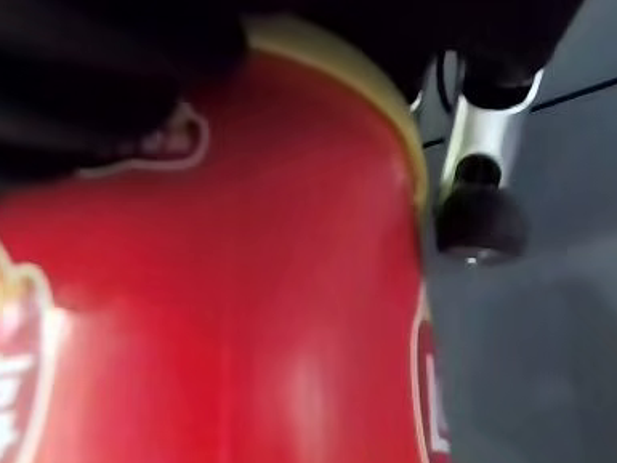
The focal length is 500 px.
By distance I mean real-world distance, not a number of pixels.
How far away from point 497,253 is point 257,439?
6.9cm

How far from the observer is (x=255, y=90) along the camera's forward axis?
2.69 inches

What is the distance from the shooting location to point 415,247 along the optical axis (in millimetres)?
78

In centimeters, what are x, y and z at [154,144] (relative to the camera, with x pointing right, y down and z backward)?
(-1.8, -1.0, -6.4)

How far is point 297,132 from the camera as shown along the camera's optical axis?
0.068m

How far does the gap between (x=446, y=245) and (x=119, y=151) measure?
6.6 cm

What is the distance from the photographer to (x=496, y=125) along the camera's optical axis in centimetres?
10.6

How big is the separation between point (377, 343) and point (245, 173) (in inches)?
1.06

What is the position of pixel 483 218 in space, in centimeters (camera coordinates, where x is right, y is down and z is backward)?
(3.5, -0.3, -10.1)

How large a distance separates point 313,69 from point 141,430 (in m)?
0.050

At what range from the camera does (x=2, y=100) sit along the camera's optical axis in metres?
0.052

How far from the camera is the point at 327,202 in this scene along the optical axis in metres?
0.066

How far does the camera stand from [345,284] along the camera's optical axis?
6.3 centimetres

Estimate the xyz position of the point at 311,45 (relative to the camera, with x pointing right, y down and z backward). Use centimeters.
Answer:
(0.1, -2.5, -7.3)

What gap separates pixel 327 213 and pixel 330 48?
24 millimetres

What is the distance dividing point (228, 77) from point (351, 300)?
3.2cm

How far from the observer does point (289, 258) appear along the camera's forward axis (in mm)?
61

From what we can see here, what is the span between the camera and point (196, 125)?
6.6cm

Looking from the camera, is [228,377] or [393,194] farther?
[393,194]
